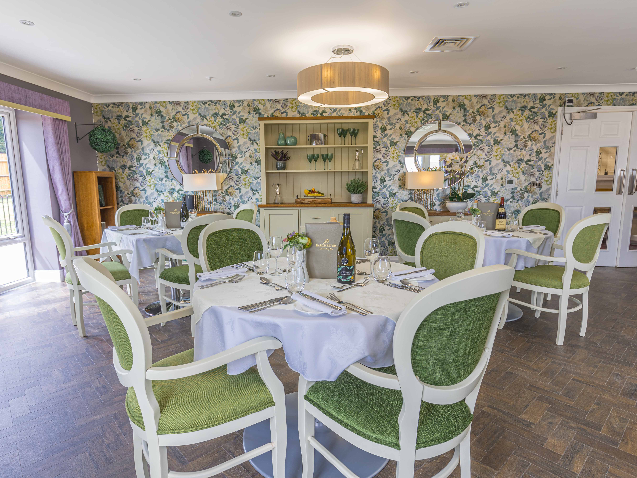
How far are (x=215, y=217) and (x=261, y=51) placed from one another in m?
1.94

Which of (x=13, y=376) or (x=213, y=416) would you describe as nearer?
(x=213, y=416)

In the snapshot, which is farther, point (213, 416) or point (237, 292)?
point (237, 292)

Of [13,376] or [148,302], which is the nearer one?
[13,376]

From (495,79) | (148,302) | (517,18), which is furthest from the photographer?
(495,79)

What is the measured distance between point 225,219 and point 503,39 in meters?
3.20

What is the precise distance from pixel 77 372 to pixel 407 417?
8.02 feet

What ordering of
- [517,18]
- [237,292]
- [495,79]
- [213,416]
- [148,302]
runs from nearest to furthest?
[213,416] → [237,292] → [517,18] → [148,302] → [495,79]

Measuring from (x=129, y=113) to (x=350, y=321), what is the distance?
5977 millimetres

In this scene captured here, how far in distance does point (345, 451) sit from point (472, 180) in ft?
16.4

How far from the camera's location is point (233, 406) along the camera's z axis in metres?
1.28

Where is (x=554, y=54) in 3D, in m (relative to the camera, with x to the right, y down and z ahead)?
(2.63, -2.05, 3.99)

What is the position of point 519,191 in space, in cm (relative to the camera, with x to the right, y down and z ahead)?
(317, -75, 567)

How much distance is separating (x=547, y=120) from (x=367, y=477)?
5.85 metres

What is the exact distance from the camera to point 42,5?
281cm

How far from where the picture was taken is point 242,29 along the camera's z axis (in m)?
3.30

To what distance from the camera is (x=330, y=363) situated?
1.28 m

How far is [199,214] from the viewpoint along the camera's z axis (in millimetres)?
5598

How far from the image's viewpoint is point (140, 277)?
16.9 feet

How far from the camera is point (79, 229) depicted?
5.34 metres

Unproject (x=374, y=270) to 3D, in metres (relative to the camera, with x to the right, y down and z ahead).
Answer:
(0.27, 0.15, 1.70)

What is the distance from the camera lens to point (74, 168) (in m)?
5.32

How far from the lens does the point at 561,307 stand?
2.85 m
